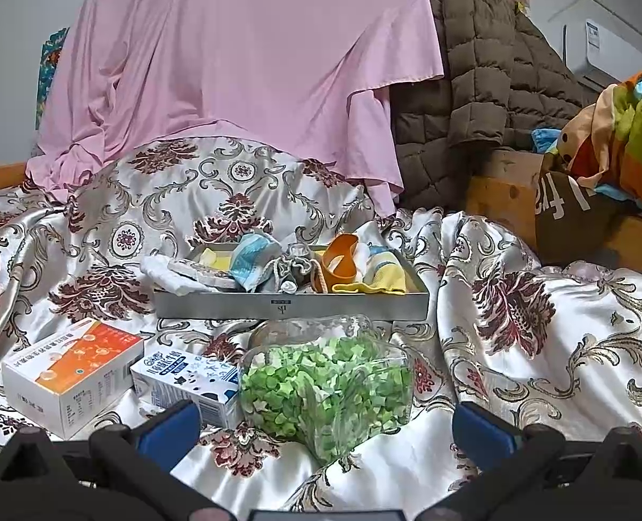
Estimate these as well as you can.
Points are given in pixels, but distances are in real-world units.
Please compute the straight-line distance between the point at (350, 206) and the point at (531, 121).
about 49.6 centimetres

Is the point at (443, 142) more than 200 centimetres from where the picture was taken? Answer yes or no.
no

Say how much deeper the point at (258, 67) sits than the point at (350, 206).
about 29.8 centimetres

